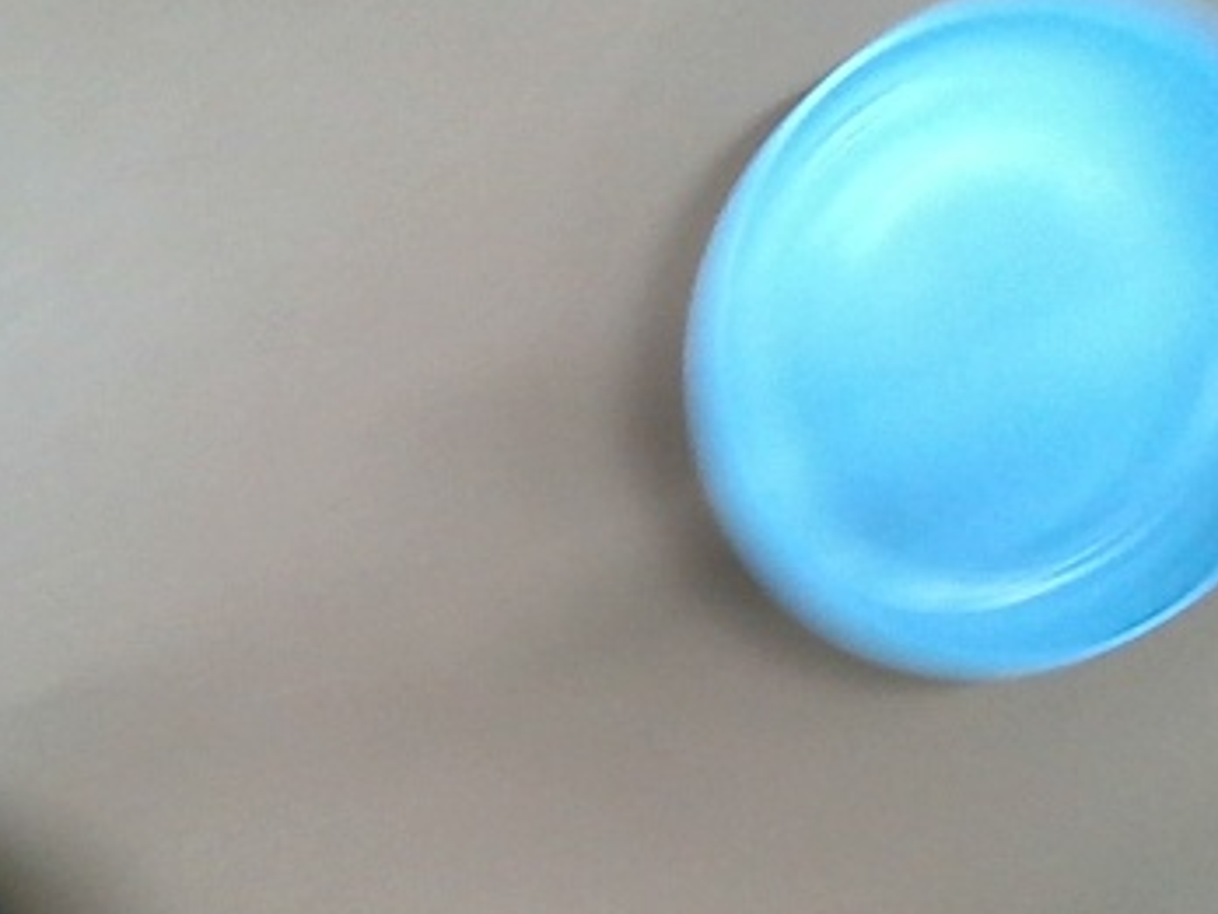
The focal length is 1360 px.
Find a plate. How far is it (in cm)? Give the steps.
Position in the image: (1023, 337)
Edge pixels: (856, 57), (1196, 601)
Apparent size = √((1196 - 856)² + (601 - 57)²) = 642 px
Actual size ≈ 19.7 cm
Depth = focal length × actual size / apparent size = 1360 × 19.7 / 642 = 41.7 cm
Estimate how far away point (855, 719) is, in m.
0.448
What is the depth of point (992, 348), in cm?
41.9
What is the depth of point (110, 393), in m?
0.404
